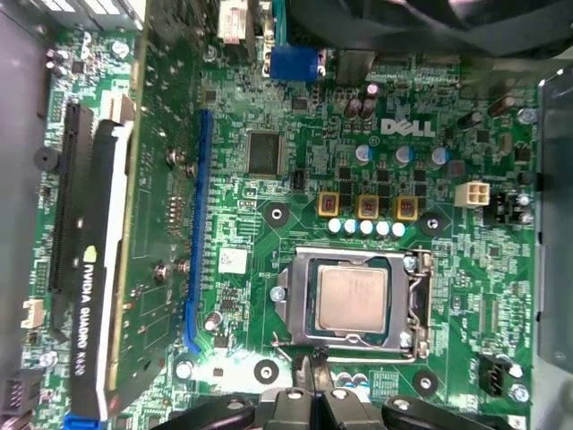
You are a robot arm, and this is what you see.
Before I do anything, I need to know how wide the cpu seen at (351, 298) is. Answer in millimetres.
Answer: Just about 32 millimetres.
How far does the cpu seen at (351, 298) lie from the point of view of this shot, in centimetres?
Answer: It's roughly 16.4 centimetres from the lens.
